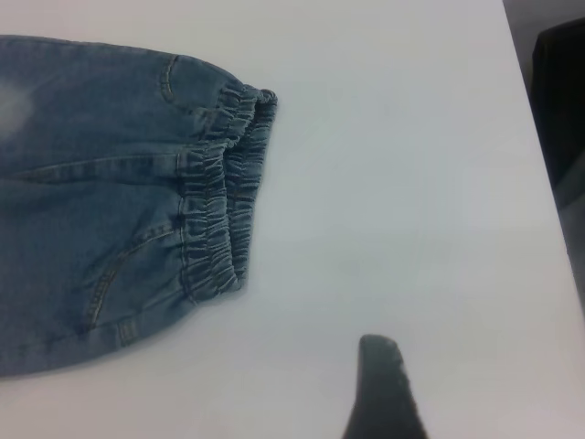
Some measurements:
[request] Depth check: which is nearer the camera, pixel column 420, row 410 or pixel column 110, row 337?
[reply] pixel column 420, row 410
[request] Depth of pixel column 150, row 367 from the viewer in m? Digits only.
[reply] 0.437
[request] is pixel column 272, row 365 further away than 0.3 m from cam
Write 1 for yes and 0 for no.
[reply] 1
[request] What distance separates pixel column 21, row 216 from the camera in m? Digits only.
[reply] 0.517
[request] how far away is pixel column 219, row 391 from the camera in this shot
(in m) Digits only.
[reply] 0.421
